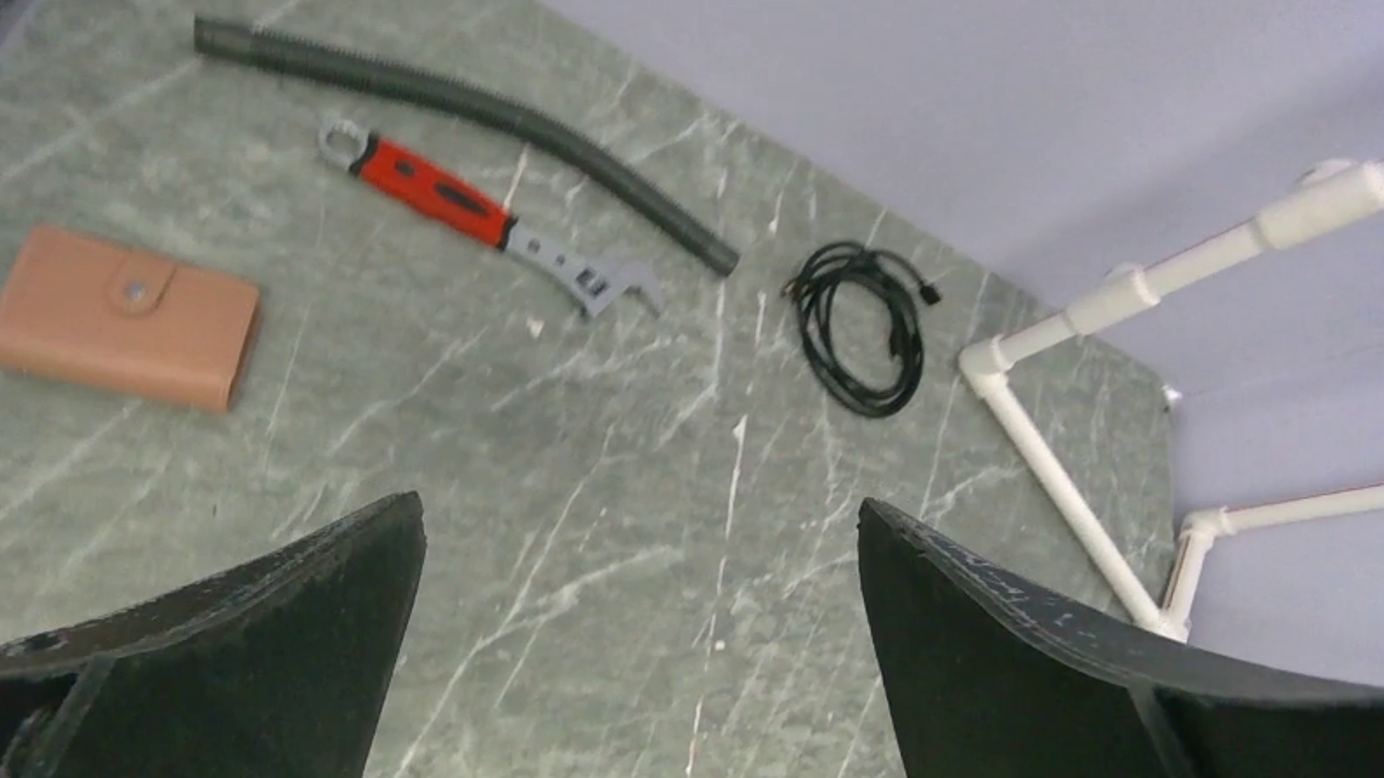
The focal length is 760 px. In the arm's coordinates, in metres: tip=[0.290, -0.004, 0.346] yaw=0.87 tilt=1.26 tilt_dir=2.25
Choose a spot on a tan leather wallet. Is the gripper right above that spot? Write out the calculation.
Tan leather wallet: pixel (123, 321)
Spot straight below the gripper: (361, 612)
Offset right in the image: about -0.138 m
Offset up in the image: about 0.136 m
Image right, in the arm's axes = (cos(yaw), sin(yaw)) = (cos(0.87), sin(0.87)) = (0.645, 0.764)
Image up, in the arm's axes = (-sin(yaw), cos(yaw)) = (-0.764, 0.645)
Move = offset right * image right + offset up * image up = -0.138 * (0.645, 0.764) + 0.136 * (-0.764, 0.645) = (-0.193, -0.018) m
Target = tip + move = (0.290, -0.004) + (-0.193, -0.018) = (0.097, -0.022) m
Length of the move = sqrt((-0.193)^2 + (-0.018)^2) = 0.194 m
Lined up (within 0.02 m)? 0.194 >= 0.02, so no
